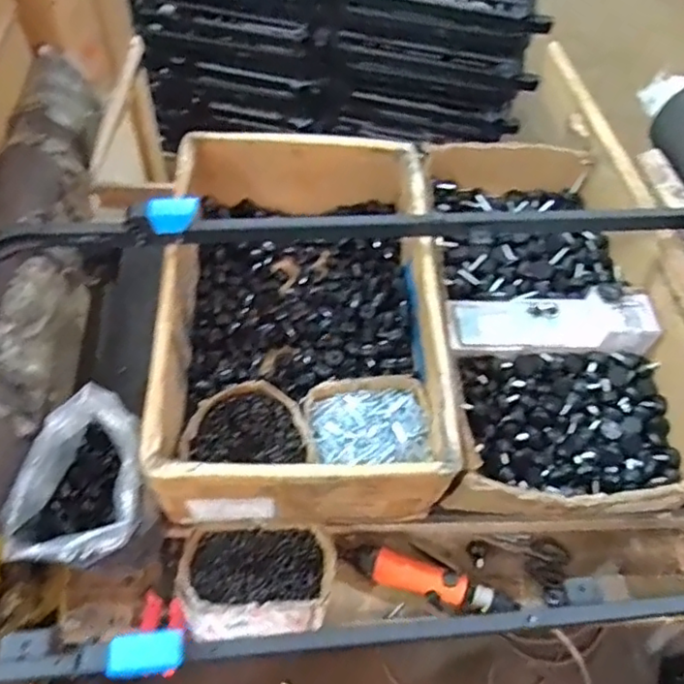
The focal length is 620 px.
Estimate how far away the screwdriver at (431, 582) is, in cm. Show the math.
Opposite edges: (344, 551), (518, 609)
True span across the line of sight ≈ 23.3 cm
Span in pixels = √((518 − 344)² + (609 − 551)²) = 183 px
Depth = focal length × true span ÷ span in pixels = 620 × 23.3 ÷ 183 = 78.9 cm
